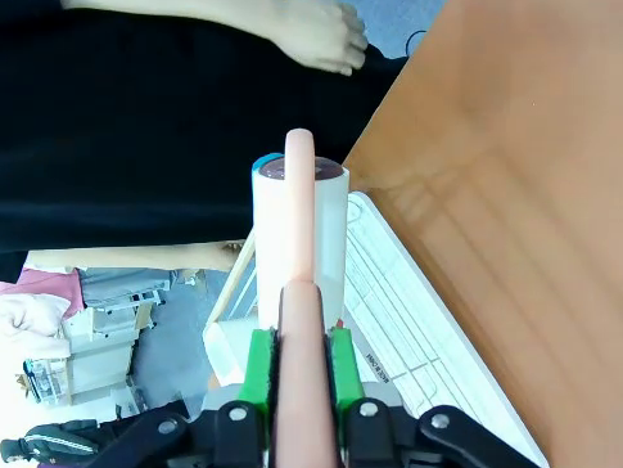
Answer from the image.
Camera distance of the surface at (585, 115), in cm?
35.2
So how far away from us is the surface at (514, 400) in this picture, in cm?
45.0
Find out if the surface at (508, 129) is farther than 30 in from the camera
No
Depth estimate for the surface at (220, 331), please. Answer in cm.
64.8
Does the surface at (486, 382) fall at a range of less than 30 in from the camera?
Yes
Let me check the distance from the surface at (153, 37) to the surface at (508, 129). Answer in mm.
396
